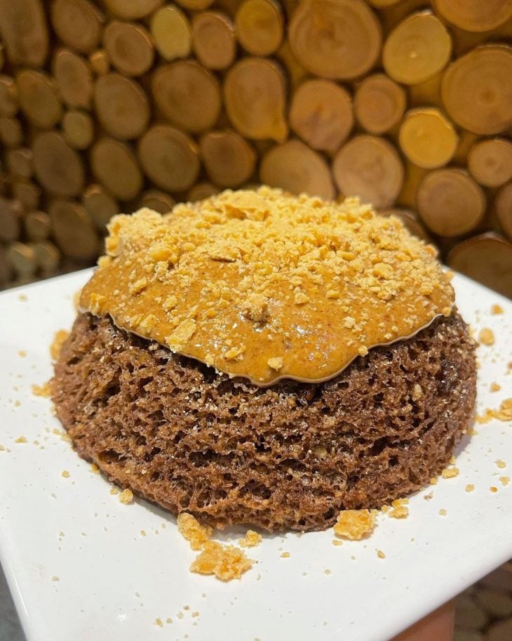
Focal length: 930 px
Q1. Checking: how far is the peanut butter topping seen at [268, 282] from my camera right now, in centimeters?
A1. I'd estimate 21.7cm.

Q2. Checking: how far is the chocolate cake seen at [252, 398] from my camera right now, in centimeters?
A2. I'd estimate 20.8cm.

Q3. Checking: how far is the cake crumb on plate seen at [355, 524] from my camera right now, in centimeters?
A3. I'd estimate 20.7cm.

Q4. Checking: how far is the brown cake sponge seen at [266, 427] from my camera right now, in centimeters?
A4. I'd estimate 20.8cm.

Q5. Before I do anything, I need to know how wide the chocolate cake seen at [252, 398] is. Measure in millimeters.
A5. I'd estimate 96mm.

